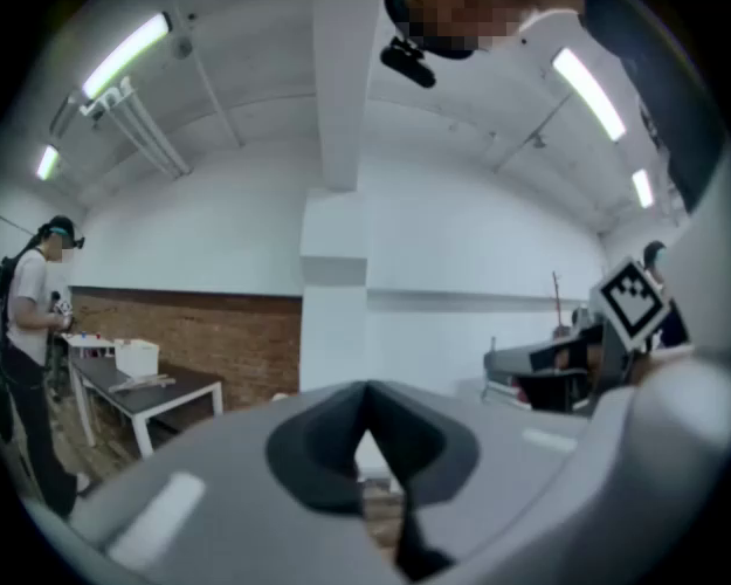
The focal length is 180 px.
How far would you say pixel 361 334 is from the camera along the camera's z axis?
1.087m

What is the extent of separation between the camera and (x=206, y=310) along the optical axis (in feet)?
3.783

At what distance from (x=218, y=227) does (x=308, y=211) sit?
0.860 m

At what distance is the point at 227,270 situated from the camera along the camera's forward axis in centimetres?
110.2

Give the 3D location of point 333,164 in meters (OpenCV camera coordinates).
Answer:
(-0.188, -0.772, 0.908)

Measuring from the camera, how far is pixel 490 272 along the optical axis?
135.4 centimetres

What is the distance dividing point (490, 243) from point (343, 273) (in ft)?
4.598

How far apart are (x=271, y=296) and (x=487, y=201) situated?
2280 mm

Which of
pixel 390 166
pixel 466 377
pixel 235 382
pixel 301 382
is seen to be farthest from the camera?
pixel 390 166

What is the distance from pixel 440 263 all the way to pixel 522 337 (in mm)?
1229

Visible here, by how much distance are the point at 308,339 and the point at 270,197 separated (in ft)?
3.944

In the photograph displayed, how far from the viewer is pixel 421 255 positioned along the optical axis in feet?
4.220

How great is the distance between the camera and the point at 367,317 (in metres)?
1.290

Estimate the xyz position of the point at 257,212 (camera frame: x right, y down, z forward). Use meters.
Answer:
(-0.872, -0.653, 1.219)

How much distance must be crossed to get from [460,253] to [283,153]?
1.909 meters

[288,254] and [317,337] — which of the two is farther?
[288,254]

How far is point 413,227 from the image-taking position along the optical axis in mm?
1332

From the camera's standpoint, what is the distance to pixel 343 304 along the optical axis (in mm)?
1110

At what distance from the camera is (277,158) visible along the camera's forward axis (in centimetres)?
135.1

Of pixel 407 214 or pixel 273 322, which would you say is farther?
pixel 407 214

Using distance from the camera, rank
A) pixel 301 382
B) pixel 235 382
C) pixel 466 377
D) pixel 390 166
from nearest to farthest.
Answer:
pixel 301 382
pixel 235 382
pixel 466 377
pixel 390 166

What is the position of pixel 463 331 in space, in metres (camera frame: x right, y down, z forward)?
(0.829, 0.331, 1.355)
